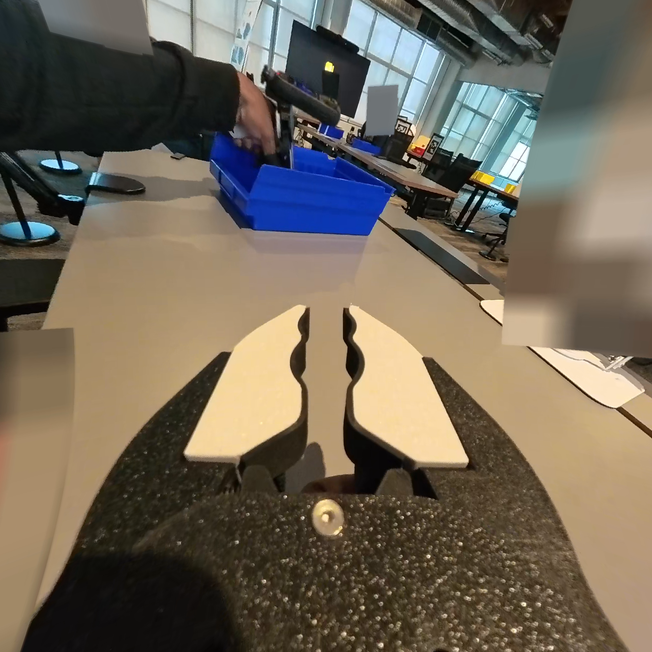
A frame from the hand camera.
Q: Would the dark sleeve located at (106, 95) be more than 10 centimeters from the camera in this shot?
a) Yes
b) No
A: a)
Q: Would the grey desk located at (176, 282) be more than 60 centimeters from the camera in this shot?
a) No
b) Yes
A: a)
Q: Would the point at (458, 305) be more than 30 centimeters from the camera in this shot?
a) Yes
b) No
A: a)
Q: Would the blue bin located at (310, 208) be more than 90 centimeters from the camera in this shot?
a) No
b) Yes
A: a)
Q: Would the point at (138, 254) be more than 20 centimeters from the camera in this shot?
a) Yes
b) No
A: a)
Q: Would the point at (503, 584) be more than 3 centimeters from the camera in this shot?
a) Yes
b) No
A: a)
